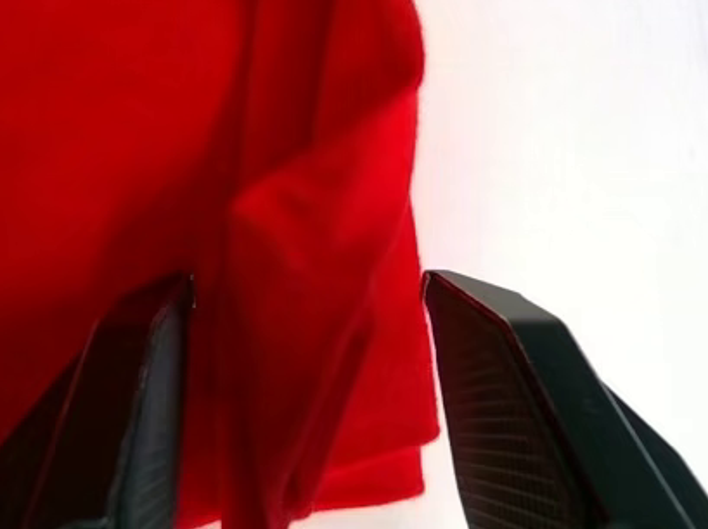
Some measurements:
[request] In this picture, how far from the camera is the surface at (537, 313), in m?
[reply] 0.079 metres.
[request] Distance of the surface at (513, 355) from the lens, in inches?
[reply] The depth is 2.9 inches.
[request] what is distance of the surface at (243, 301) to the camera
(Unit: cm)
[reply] The camera is 9.0 centimetres from the surface at (243, 301).
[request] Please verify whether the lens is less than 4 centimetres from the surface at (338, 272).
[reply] No.
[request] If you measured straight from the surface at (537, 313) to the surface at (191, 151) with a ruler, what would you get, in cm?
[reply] It's about 5.6 centimetres.
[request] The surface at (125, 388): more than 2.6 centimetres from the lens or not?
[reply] Yes.
